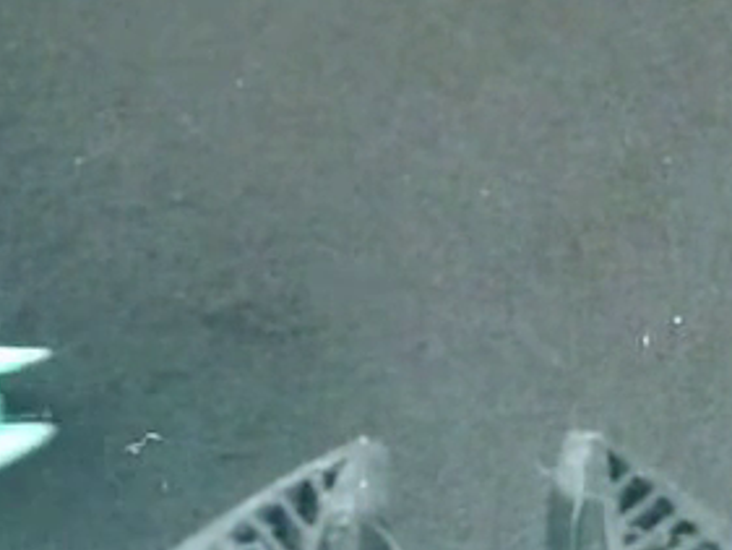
**Need depth of point (428, 196) from the camera.
[a] 224 mm
[b] 405 mm**
a

**Need depth of point (527, 152) from the camera.
[a] 356 mm
[b] 222 mm**
b

**Need depth of point (9, 53) from the camera.
[a] 250 mm
[b] 509 mm
[c] 1034 mm
[d] 123 mm**
a

**Need depth of point (412, 45) from the camera.
[a] 231 mm
[b] 118 mm
[c] 31 mm
[d] 60 mm**
a

**Need depth of point (394, 95) from the camera.
[a] 330 mm
[b] 474 mm
[c] 160 mm
[d] 230 mm**
d

**Need depth of point (506, 89) from the camera.
[a] 108 mm
[b] 156 mm
[c] 326 mm
[d] 225 mm**
d

**For this image, determine the depth of point (449, 324).
[a] 218 mm
[b] 342 mm
[c] 537 mm
[d] 843 mm**
a

